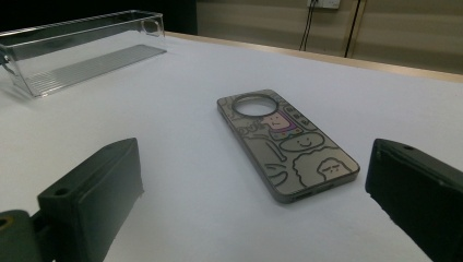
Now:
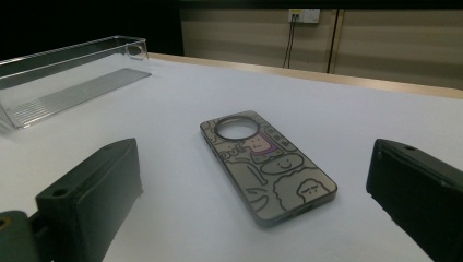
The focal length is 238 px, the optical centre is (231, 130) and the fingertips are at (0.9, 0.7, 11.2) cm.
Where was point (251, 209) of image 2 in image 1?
[270, 183]
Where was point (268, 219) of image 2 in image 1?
[287, 195]
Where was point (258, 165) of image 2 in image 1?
[277, 142]
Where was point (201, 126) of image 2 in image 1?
[218, 102]
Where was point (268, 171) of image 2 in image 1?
[287, 149]
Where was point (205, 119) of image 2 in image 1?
[223, 95]
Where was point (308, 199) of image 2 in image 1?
[329, 177]
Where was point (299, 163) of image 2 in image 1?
[320, 142]
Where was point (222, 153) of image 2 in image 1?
[239, 129]
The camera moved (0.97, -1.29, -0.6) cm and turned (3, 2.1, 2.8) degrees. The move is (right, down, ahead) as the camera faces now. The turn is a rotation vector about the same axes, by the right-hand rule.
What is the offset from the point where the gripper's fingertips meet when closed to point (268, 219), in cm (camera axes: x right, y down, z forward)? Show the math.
In image 1: (287, 195)
Lens distortion: small
Corrected for the turn = (287, 195) rotated by (-3, -2.1, -2.8) degrees = (282, 205)
Shift in x = 282 - 268 = 14 px
Pixels from centre = 282 - 231 = 51 px
Depth = (focal length × move right - pixels from centre × move ahead) / shift = (238 × 0.97 - 51 × (-0.6)) / 14 = (230.86 - (-30.6)) / 14 = 261.46 / 14 = 18.7 cm
Right of the camera = (x - centre x) × depth / focal length = (268 - 231) × 18.7 / 238 = 2.9 cm
Down from the camera = (y - centre y) × depth / focal length = (219 - 130) × 18.7 / 238 = 7.0 cm
From the fingertips = (right, down, depth) - fingertips = (2.9, 7.0, 18.7) - (0.9, 0.7, 11.2) = (2.0, 6.3, 7.5) cm
Would closing now pinch that exact spot? no
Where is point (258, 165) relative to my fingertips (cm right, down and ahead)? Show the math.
In image 1: (277, 142)
Lens distortion: small
Corrected for the turn = (277, 142) rotated by (-3, -2.1, -2.8) degrees = (269, 152)
Shift in y = 152 - 165 = -13 px
Pixels from centre = 152 - 130 = 22 px
Depth = (focal length × move down - pixels from centre × move ahead) / shift = (238 × (-1.29) - 22 × (-0.6)) / (-13) = (-307.02 - (-13.2)) / (-13) = -293.82 / (-13) = 22.6 cm
Right of the camera = (x - centre x) × depth / focal length = (258 - 231) × 22.6 / 238 = 2.6 cm
Down from the camera = (y - centre y) × depth / focal length = (165 - 130) × 22.6 / 238 = 3.3 cm
From the fingertips = (right, down, depth) - fingertips = (2.6, 3.3, 22.6) - (0.9, 0.7, 11.2) = (1.7, 2.6, 11.4) cm
Would closing now pinch that exact spot? no
